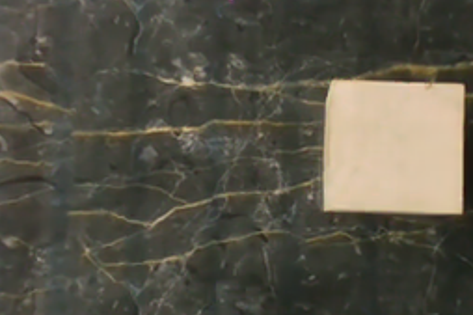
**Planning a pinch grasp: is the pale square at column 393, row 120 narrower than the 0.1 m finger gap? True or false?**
True.

